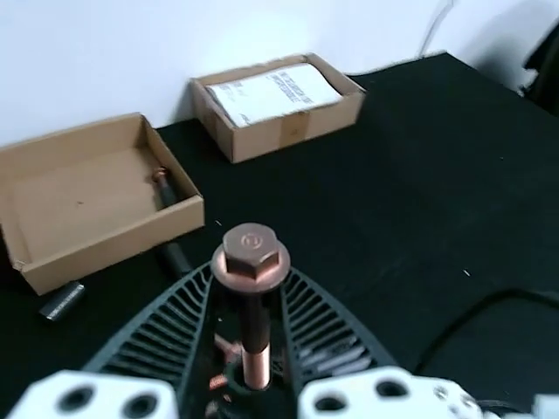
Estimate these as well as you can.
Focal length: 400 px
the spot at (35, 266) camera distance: 23 cm.
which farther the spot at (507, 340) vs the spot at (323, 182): The spot at (323, 182).
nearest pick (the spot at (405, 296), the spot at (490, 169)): The spot at (405, 296).
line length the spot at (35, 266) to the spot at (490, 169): 43 cm.
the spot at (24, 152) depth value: 27 cm.
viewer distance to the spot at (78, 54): 30 cm.
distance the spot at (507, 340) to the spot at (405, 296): 8 cm.
